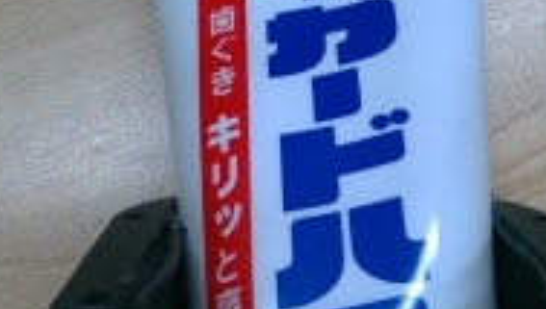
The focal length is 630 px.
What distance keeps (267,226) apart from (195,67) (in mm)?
29

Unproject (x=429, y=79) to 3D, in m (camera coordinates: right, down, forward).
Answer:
(0.023, -0.011, 0.092)

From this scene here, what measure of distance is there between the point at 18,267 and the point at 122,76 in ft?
0.131

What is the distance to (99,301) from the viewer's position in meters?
0.067

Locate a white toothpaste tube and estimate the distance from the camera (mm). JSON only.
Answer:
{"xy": [336, 154], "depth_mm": 87}

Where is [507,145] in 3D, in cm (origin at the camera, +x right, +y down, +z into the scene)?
(4.2, -0.1, 11.4)

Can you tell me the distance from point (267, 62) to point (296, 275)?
3.3 cm

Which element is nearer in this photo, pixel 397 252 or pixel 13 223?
pixel 397 252

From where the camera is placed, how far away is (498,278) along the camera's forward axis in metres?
0.081

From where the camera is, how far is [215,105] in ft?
0.308

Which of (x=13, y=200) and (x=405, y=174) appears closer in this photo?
(x=405, y=174)

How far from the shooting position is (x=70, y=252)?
0.112 meters

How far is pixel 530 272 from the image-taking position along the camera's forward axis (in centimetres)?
7.5

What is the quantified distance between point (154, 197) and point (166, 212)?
0.027 meters

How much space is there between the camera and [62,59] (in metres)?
0.120

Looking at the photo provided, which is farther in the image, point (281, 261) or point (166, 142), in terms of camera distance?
point (166, 142)

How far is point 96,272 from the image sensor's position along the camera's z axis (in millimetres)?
72

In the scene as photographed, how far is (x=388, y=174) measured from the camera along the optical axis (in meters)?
0.085
